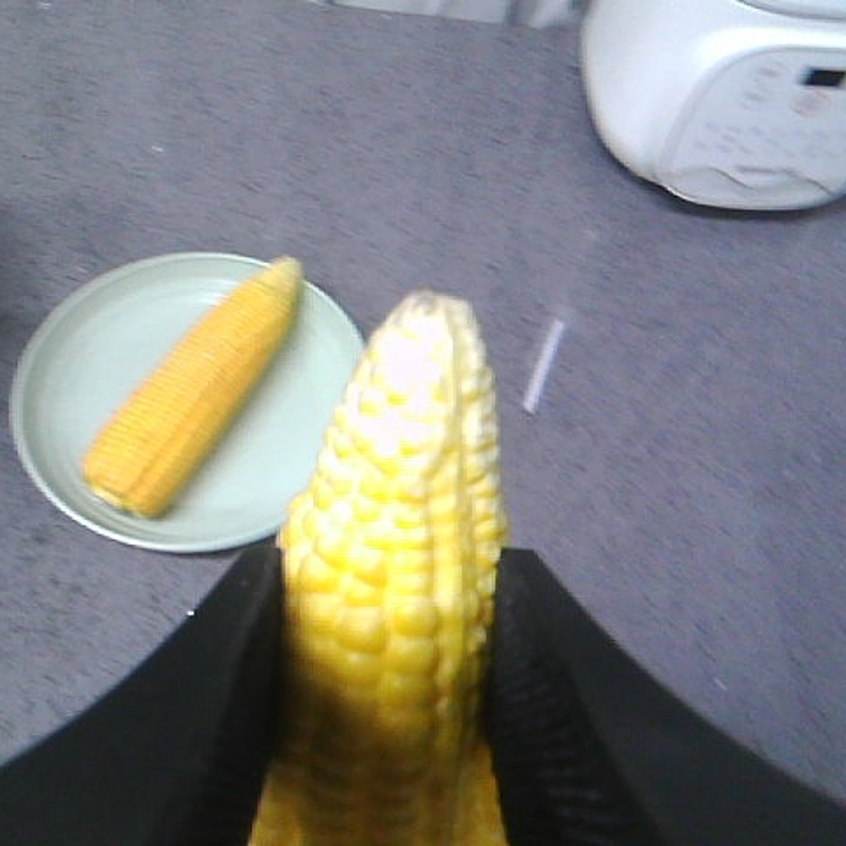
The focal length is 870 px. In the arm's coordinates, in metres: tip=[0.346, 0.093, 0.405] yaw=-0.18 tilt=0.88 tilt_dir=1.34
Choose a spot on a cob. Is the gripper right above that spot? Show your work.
Cob: at (150, 448)
Going straight down, the gripper lands at: (330, 803)
Error right in the picture ≈ -0.095 m
Error up in the picture ≈ 0.154 m
Picture right, in the arm's axes = (cos(yaw), sin(yaw)) = (cos(-0.18), sin(-0.18)) = (0.984, -0.179)
Picture up, in the arm's axes = (-sin(yaw), cos(yaw)) = (0.179, 0.984)
Move = error right × picture right + error up × picture up = -0.095 × (0.984, -0.179) + 0.154 × (0.179, 0.984) = (-0.066, 0.169) m
Goal = tip + move = (0.346, 0.093) + (-0.066, 0.169) = (0.280, 0.262) m
Distance to move = √((-0.066)² + 0.169²) = 0.181 m
Lined up (within 0.02 m)? 0.181 ≥ 0.02, so no
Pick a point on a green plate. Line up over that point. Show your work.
Green plate: at (115, 326)
Going straight down, the gripper lands at: (330, 803)
Error right in the picture ≈ -0.134 m
Error up in the picture ≈ 0.248 m
Picture right, in the arm's axes = (cos(yaw), sin(yaw)) = (cos(-0.18), sin(-0.18)) = (0.984, -0.179)
Picture up, in the arm's axes = (-sin(yaw), cos(yaw)) = (0.179, 0.984)
Move = error right × picture right + error up × picture up = -0.134 × (0.984, -0.179) + 0.248 × (0.179, 0.984) = (-0.087, 0.268) m
Goal = tip + move = (0.346, 0.093) + (-0.087, 0.268) = (0.259, 0.361) m
Distance to move = √((-0.087)² + 0.268²) = 0.282 m
Already lined up (within 0.02 m)? 0.282 ≥ 0.02, so no
